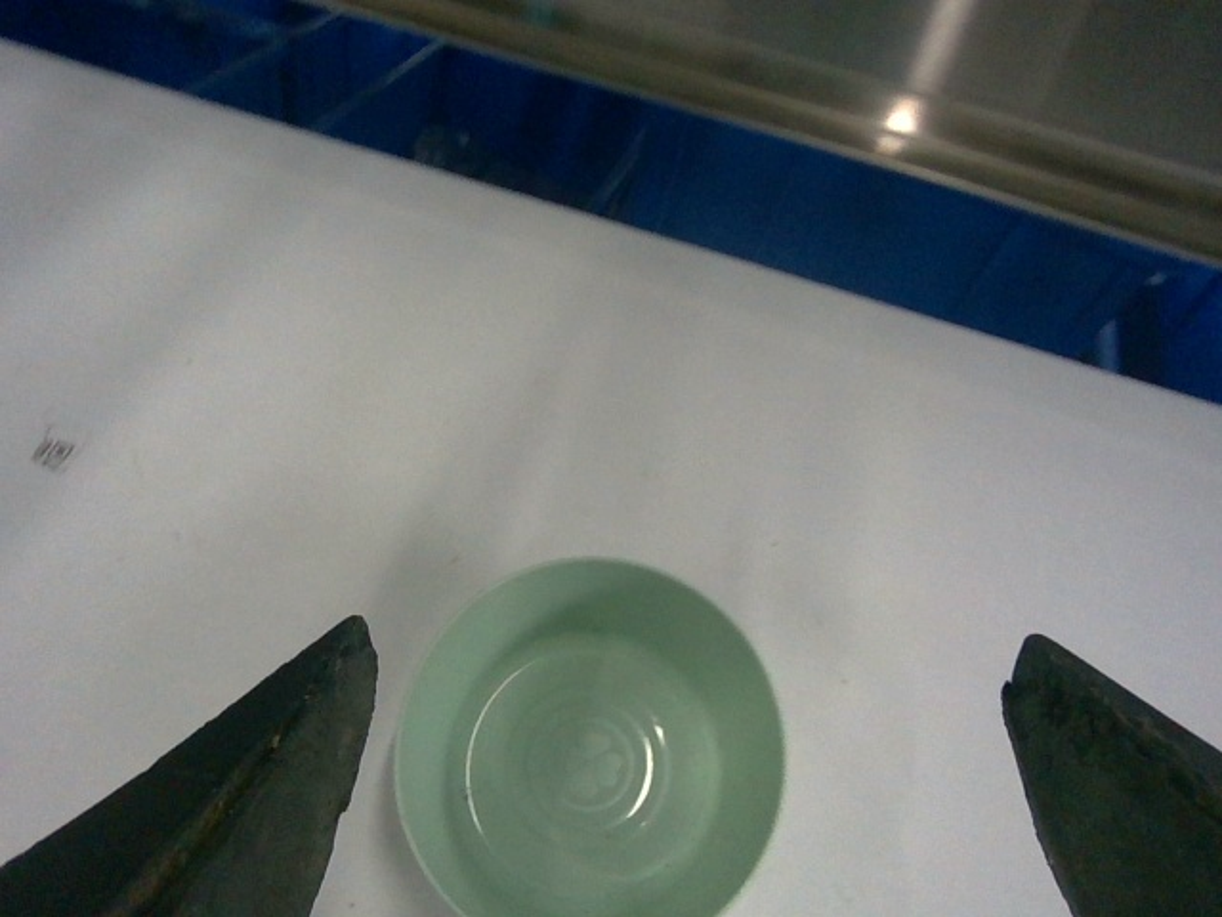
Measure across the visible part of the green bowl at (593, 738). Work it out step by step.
Actual size ≈ 12.4 cm
Endpoints: (398, 738), (781, 738)
Size in the image = 781 - 398 = 383 px
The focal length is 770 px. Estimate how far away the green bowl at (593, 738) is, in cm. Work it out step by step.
Depth = focal length · actual size / size in the image = 770 · 12.4 / 383 = 24.9 cm
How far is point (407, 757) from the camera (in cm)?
23.8
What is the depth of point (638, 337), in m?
0.38
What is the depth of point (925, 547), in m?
0.34
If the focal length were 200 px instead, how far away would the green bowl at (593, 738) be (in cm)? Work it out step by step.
Depth = focal length · actual size / size in the image = 200 · 12.4 / 383 = 6.5 cm
